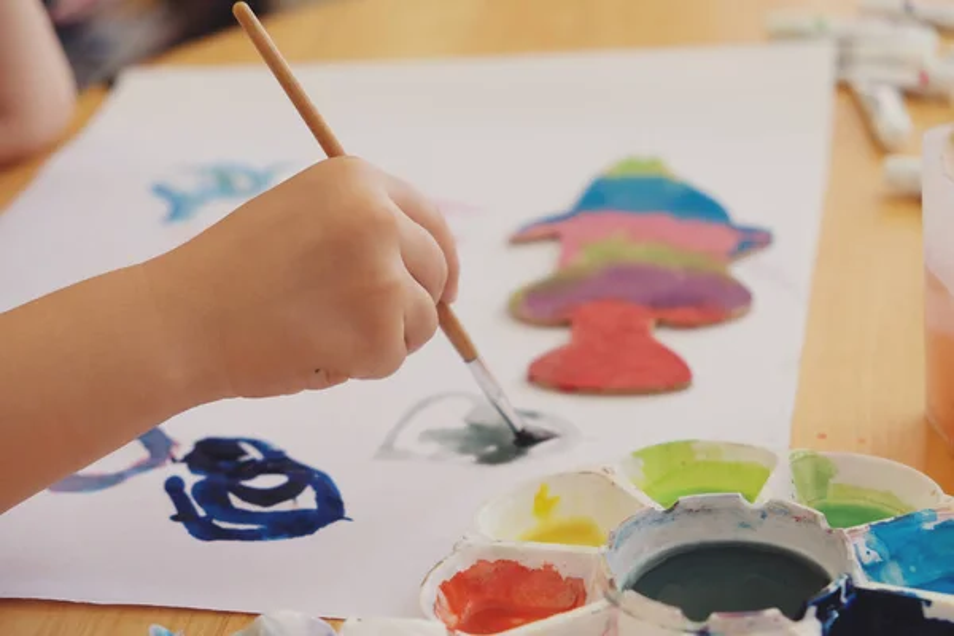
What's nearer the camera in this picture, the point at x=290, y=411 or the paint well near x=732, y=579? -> The paint well near x=732, y=579.
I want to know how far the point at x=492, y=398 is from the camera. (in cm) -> Approx. 62.2 cm.
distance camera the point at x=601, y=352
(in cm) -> Approx. 64.6 cm.
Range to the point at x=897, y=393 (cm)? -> Approx. 61.8 cm.
